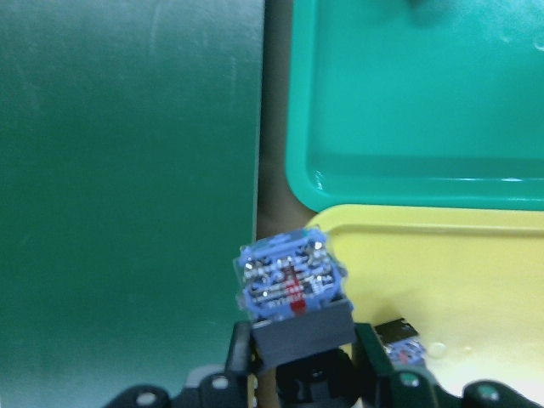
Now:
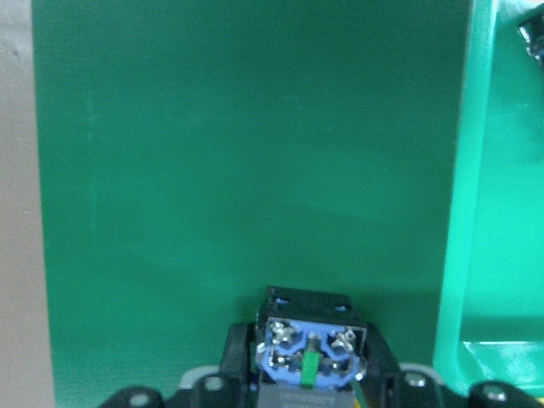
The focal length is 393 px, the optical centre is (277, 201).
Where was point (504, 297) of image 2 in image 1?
[352, 136]
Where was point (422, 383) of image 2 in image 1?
on the gripper
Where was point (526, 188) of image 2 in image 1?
[364, 44]
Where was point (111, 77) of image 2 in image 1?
out of view
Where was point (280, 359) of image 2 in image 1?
moved
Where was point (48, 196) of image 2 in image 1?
out of view
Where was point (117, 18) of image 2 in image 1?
out of view
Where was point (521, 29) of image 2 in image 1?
out of view
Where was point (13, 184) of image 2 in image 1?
out of view
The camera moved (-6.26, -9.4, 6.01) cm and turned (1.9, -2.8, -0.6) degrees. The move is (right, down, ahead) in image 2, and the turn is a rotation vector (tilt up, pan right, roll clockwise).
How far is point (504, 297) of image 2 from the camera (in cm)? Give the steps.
In image 1: (352, 136)
Lens distortion: small
With the camera's turn undone = (352, 136) rotated by (-1.9, 2.8, 0.6) degrees = (372, 150)
Disparity in y = 150 - 297 = -147 px
Pixels from centre = 150 - 201 = -51 px
Depth = (focal length * move down - pixels from centre * move ahead) / disparity = (393 * (-9.4) - (-51) * 6.01) / (-147) = (-3694.2 - (-306.51)) / (-147) = -3387.69 / (-147) = 23.0 cm
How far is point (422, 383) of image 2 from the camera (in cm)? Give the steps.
In image 1: it moves with the camera, so can't triangulate
Depth by eye ~ 10.8 cm
